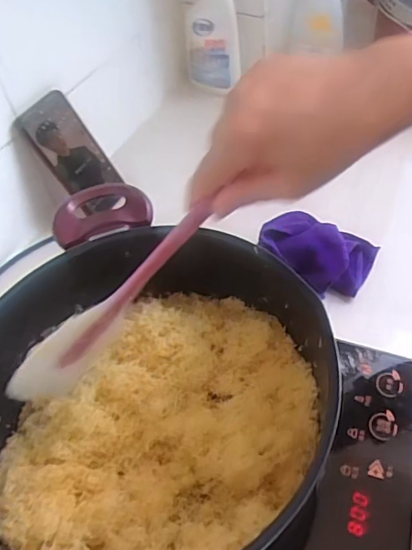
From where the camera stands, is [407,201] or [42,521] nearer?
[42,521]

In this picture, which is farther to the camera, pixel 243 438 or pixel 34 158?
pixel 34 158

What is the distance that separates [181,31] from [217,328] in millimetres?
611

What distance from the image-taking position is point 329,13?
75.1cm

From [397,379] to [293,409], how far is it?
0.110m

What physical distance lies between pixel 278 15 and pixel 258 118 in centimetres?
63.9

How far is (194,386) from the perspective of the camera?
1.391ft

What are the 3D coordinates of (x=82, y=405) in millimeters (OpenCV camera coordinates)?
(-85, 91, 395)

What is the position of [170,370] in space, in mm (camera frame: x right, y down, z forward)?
(-25, 72, 415)

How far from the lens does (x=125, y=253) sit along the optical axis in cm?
42.7

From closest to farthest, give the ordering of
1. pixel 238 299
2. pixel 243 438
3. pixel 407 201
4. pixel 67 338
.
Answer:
1. pixel 67 338
2. pixel 243 438
3. pixel 238 299
4. pixel 407 201

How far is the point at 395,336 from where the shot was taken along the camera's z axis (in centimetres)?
62.4

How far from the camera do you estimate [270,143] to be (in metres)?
0.247

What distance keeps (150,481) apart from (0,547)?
0.096 m

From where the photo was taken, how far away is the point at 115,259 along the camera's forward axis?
1.412 ft

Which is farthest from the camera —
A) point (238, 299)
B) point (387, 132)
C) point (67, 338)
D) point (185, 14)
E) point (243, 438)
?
point (185, 14)

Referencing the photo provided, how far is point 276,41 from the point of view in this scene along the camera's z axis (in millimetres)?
802

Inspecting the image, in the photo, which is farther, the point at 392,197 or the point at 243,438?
the point at 392,197

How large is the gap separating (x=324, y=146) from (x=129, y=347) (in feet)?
0.788

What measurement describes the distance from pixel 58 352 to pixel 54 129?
1.233ft

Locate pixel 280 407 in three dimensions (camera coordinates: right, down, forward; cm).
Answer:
(6.1, 10.2, 40.0)

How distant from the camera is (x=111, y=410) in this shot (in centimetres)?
40.5

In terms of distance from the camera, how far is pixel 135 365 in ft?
1.351
